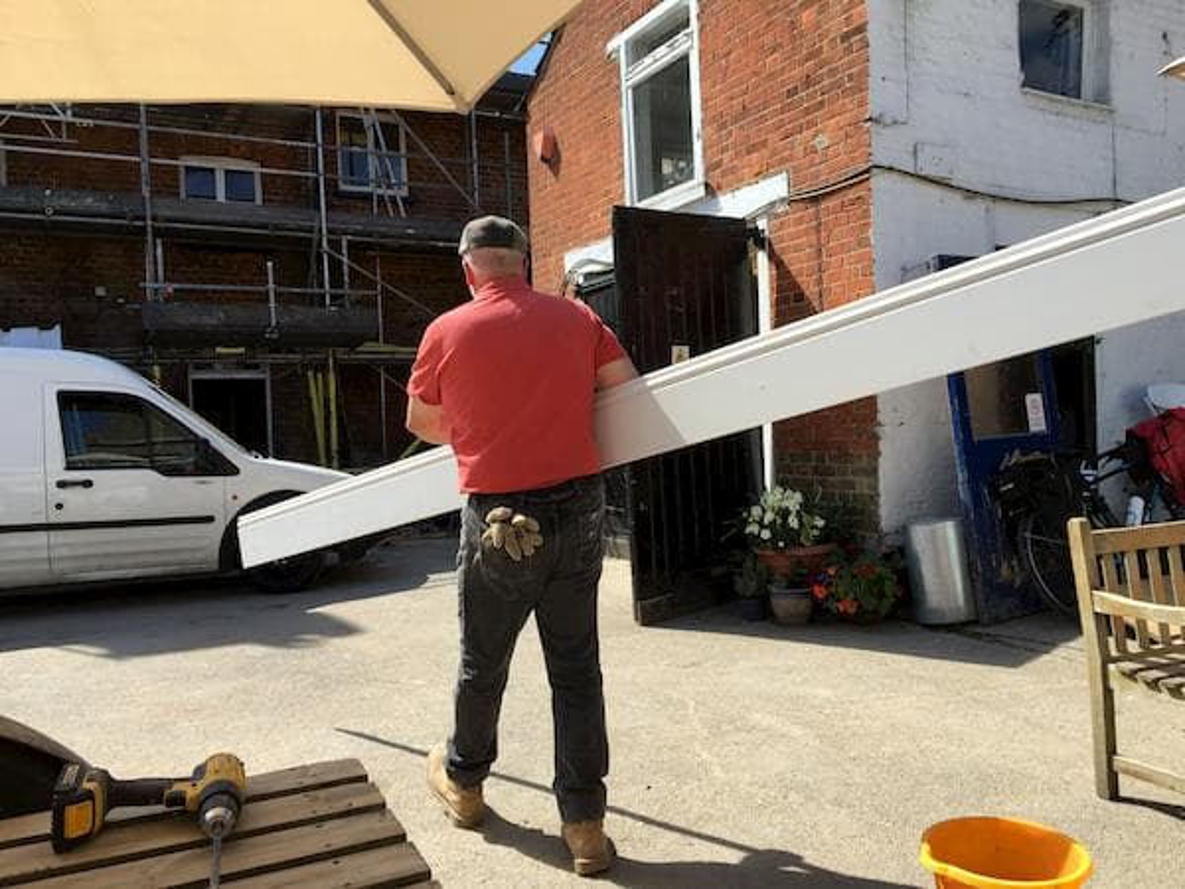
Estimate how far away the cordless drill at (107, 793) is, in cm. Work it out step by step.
Edge pixels: (51, 808), (244, 794)
Actual size ≈ 35.2 cm
Size in the image = √((244 - 51)² + (808 - 794)²) = 194 px
Focal length ≈ 940 px
Depth = focal length · actual size / size in the image = 940 · 35.2 / 194 = 170.6 cm
